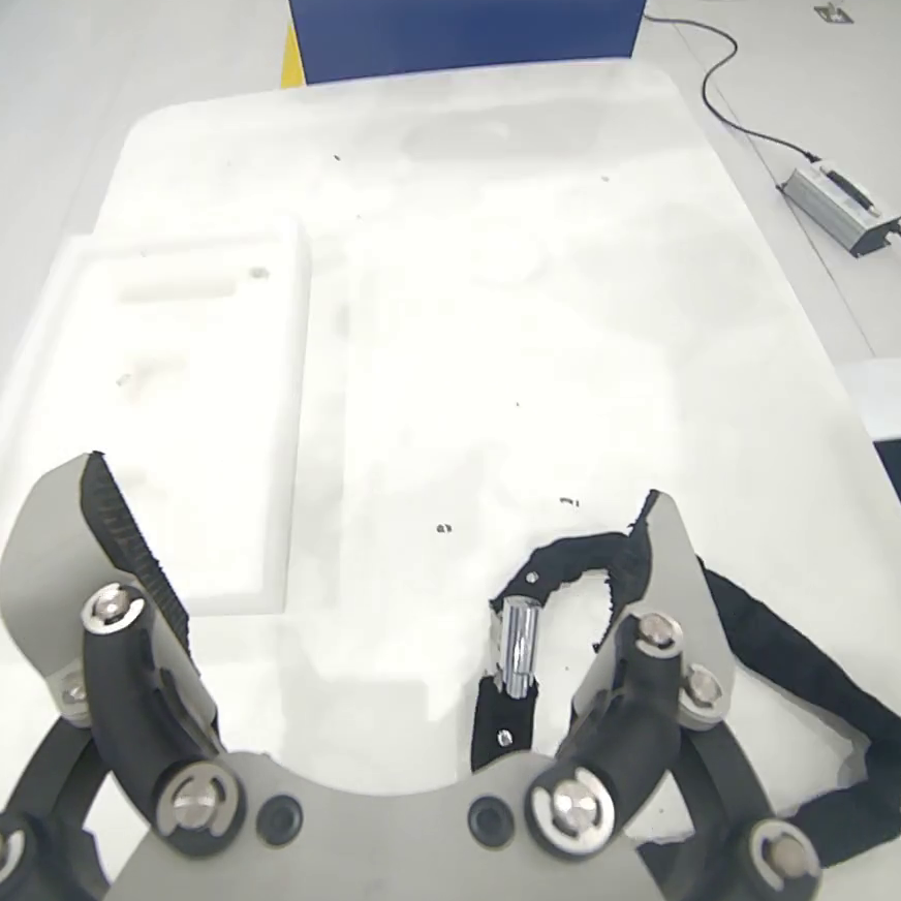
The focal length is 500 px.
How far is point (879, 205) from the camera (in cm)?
110.3
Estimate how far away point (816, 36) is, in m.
1.54
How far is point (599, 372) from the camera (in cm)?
35.0
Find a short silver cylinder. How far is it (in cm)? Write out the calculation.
Location: (520, 617)
Opposite edges: (512, 697), (522, 597)
Apparent span = √((522 − 512)² + (697 − 597)²) = 100 px
Physical span ≈ 4.9 cm
Depth = focal length × physical span / apparent span = 500 × 4.9 / 100 = 24.5 cm
